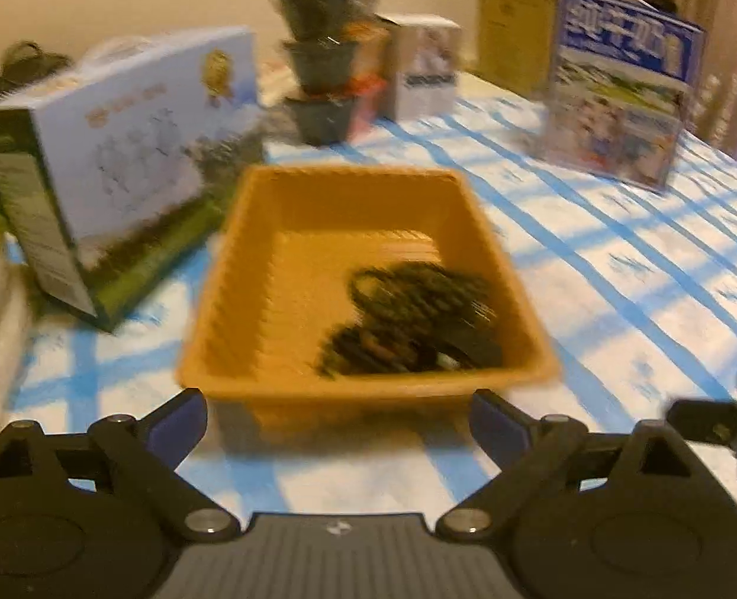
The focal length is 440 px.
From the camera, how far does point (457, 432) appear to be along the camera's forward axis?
0.265 m

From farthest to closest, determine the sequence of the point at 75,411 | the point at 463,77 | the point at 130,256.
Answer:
the point at 463,77, the point at 130,256, the point at 75,411

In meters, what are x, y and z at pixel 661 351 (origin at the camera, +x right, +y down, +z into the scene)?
(0.252, 0.046, 0.316)

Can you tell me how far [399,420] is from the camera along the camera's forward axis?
27.1cm

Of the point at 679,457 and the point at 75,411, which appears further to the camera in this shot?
the point at 75,411

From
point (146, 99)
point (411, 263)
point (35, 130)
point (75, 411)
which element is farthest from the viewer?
point (411, 263)

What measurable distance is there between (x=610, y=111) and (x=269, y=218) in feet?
1.653

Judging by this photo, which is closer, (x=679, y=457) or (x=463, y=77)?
(x=679, y=457)

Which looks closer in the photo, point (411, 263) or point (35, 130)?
point (35, 130)

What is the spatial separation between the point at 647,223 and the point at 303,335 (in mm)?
459

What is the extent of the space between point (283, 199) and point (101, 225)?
17.7 centimetres

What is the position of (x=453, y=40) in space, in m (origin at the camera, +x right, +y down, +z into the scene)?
(0.154, -0.447, 0.664)

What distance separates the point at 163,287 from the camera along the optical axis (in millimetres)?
371

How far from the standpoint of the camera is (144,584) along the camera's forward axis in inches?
1.68

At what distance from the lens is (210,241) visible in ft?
1.393

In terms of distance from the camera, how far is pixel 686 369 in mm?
300

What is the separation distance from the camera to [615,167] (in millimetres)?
574

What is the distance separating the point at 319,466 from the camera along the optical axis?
24.6 cm

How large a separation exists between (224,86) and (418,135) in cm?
37.2

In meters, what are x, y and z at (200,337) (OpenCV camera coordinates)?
(-0.094, 0.022, 0.237)

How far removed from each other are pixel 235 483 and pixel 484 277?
223 mm

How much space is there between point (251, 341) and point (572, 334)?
0.830ft

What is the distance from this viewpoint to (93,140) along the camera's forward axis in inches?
9.97
